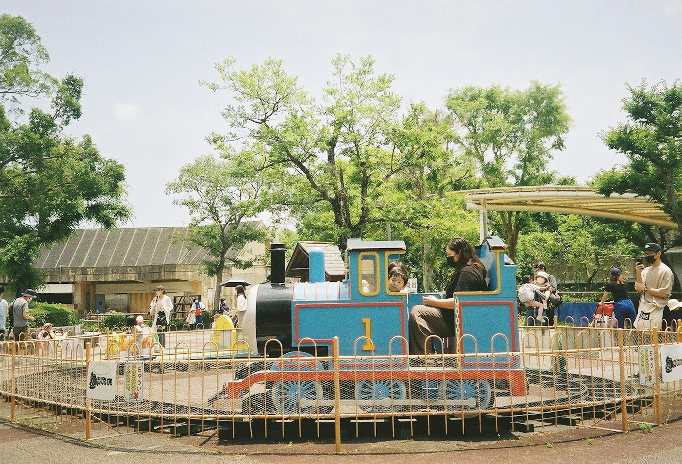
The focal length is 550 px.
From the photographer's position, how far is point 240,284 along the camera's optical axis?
18719 mm

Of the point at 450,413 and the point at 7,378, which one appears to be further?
the point at 7,378

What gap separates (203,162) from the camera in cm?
3200

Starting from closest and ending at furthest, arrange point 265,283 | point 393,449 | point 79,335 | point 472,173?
point 393,449, point 265,283, point 79,335, point 472,173

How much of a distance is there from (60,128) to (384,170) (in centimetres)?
1340

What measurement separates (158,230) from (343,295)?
37.4 meters

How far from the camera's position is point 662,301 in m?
8.53

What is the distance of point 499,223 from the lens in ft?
114

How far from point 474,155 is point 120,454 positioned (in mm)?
30953

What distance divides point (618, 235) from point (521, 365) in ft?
77.2

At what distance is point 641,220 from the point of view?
21297 mm

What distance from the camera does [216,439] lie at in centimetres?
617

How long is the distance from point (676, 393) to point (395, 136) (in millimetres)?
15121

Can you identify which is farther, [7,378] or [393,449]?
[7,378]

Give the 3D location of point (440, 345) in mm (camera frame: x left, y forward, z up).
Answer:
(-1291, 7133, -1468)

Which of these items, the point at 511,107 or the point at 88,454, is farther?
the point at 511,107

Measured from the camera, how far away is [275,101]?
21953 millimetres

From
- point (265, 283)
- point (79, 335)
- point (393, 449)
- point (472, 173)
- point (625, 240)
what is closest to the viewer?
point (393, 449)

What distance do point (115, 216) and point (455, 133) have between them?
15830 millimetres

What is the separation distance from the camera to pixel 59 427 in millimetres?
6973

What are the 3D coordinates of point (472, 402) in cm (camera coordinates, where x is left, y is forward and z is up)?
(-153, 645, -200)

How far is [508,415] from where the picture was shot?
21.4 feet

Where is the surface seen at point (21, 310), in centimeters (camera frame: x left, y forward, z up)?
(709, 1226, -174)
